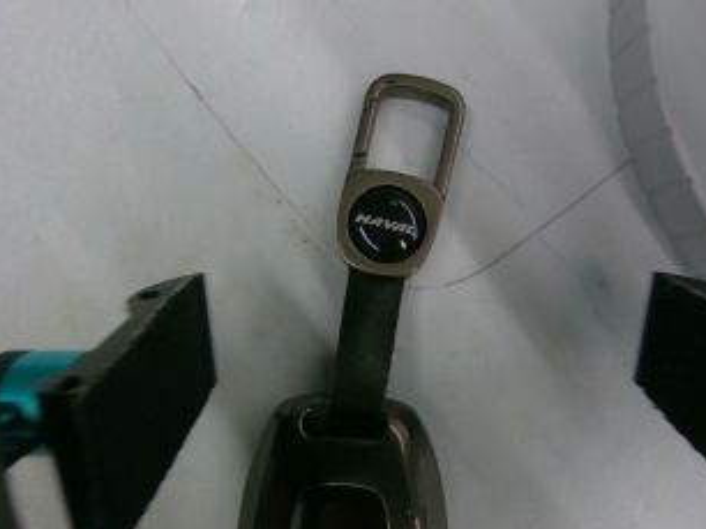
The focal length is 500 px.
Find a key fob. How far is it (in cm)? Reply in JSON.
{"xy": [344, 486], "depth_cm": 9.2}
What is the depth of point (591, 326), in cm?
10.7
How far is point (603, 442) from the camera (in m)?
0.106
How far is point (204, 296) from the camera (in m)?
0.097
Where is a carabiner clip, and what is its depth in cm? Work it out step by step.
Position in the image: (407, 128)
Endpoints: (349, 164), (448, 187)
Size in pixels = √((448 - 349)² + (187 - 164)²) = 102 px
Actual size ≈ 2.1 cm
Depth = focal length · actual size / size in pixels = 500 · 2.1 / 102 = 10.3 cm
